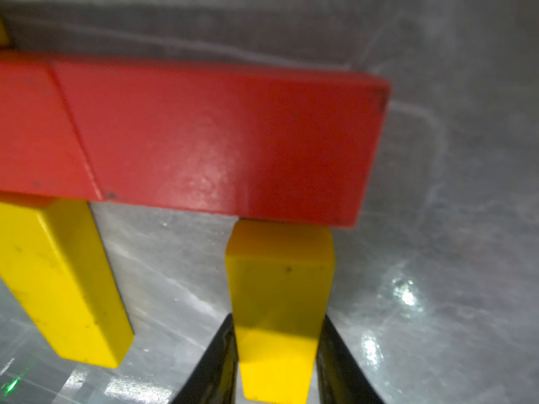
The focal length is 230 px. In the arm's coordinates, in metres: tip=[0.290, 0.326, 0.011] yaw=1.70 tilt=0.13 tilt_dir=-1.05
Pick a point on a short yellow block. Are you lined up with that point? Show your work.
Short yellow block: at (36, 236)
Going straight down, the gripper lands at: (267, 327)
Offset right in the picture ~ -0.069 m
Offset up in the picture ~ 0.047 m
Picture right, in the arm's axes = (cos(yaw), sin(yaw)) = (cos(1.70), sin(1.70)) = (-0.129, 0.992)
Picture up, in the arm's axes = (-sin(yaw), cos(yaw)) = (-0.992, -0.129)
Move = offset right * picture right + offset up * picture up = -0.069 * (-0.129, 0.992) + 0.047 * (-0.992, -0.129) = (-0.038, -0.075) m
Goal = tip + move = (0.290, 0.326) + (-0.038, -0.075) = (0.252, 0.251) m
Distance to move = sqrt((-0.038)**2 + (-0.075)**2) = 0.084 m
Lined up (within 0.02 m)? 0.084 >= 0.02, so no
